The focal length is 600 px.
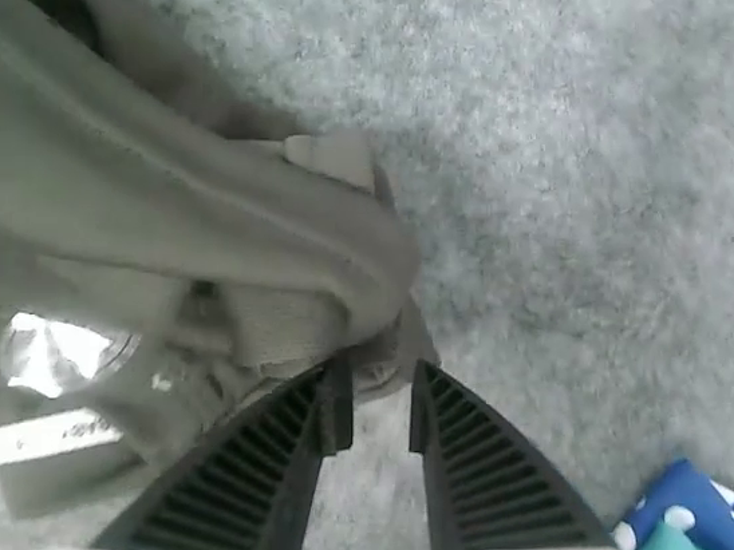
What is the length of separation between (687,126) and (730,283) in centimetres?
5.7

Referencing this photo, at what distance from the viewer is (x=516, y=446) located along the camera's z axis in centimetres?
10.1

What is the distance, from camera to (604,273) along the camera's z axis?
7.97 inches

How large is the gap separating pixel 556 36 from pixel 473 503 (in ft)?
0.507

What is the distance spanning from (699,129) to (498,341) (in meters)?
0.098

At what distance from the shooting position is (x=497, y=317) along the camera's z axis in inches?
7.88

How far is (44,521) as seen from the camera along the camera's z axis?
19.1 centimetres

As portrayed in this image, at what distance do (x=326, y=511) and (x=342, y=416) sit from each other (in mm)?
94

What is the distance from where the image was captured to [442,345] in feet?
0.653

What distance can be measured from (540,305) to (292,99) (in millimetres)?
104

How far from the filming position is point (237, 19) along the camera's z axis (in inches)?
6.97

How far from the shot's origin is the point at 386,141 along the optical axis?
7.37 inches

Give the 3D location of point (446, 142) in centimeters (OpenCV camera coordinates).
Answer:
(2.5, -4.2, 19.0)

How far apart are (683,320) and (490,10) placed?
0.124 meters

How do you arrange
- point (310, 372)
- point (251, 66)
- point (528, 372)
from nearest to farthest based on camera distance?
point (310, 372) < point (251, 66) < point (528, 372)

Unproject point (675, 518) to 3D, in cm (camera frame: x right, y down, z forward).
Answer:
(10.3, 8.1, 19.8)

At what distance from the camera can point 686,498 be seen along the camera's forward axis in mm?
202

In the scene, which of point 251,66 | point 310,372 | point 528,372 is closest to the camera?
point 310,372

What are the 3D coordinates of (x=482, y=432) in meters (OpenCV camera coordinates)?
(0.021, 0.028, 0.106)

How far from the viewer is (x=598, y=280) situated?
202mm

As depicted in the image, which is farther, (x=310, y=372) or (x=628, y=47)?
(x=628, y=47)

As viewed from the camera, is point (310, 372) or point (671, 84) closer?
point (310, 372)

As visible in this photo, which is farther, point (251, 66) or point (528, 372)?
point (528, 372)
